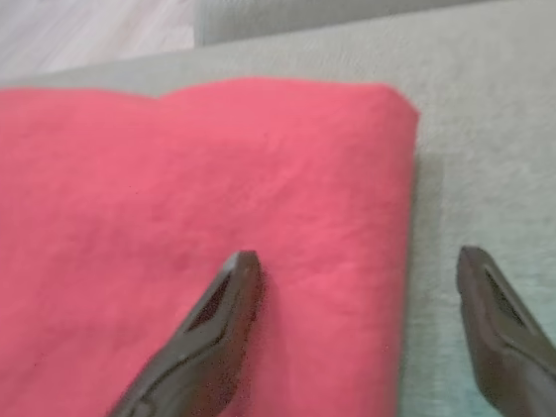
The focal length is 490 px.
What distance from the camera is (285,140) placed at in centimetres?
11.9

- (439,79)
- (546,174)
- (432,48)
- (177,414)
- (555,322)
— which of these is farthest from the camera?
(432,48)

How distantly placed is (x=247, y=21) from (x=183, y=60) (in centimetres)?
16.2

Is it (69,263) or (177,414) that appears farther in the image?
(69,263)

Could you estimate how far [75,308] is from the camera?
0.344 feet

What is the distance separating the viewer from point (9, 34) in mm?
1491

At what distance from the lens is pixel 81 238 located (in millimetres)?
114

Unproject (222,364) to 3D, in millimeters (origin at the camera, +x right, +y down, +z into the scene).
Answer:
(-9, 27, 85)

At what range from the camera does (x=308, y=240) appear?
0.106 m

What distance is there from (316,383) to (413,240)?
55 mm

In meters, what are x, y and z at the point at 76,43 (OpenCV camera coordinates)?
(-0.492, -0.409, 1.300)

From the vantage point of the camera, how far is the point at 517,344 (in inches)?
2.98

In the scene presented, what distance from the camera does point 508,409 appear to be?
0.074m

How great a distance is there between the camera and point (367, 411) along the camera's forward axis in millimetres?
86

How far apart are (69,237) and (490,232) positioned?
0.102 metres

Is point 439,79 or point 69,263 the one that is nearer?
point 69,263

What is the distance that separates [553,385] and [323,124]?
0.256 feet

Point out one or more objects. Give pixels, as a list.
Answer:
- red cloth (63, 226)
